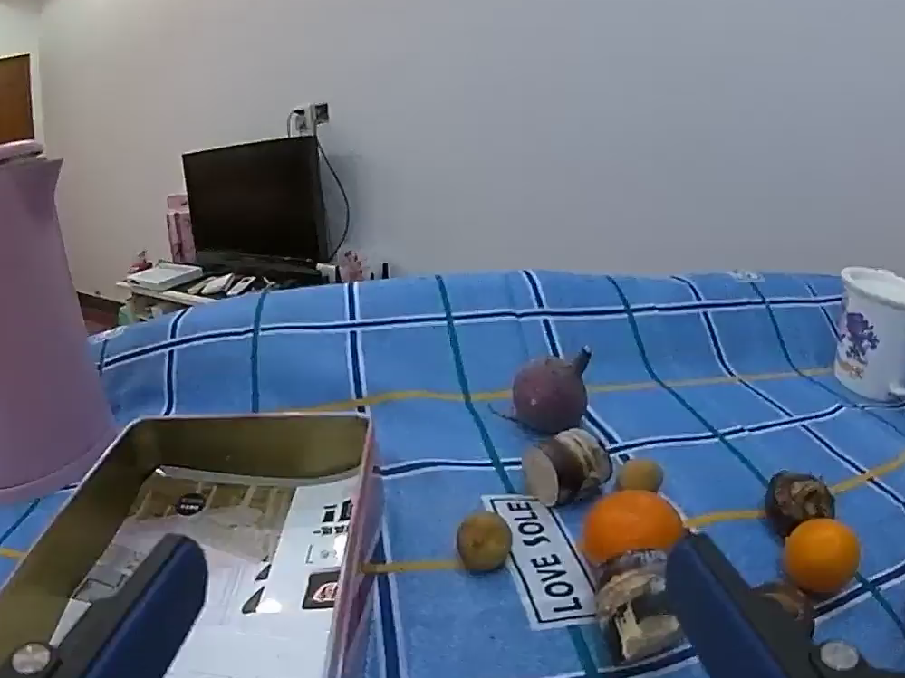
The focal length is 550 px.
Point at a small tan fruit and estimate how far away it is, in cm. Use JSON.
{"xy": [482, 539], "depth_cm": 24.3}
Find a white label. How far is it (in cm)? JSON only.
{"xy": [557, 593], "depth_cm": 23.2}
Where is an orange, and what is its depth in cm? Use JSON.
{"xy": [819, 556], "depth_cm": 19.9}
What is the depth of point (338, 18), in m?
1.553
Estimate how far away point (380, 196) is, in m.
1.746
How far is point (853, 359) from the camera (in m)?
0.378
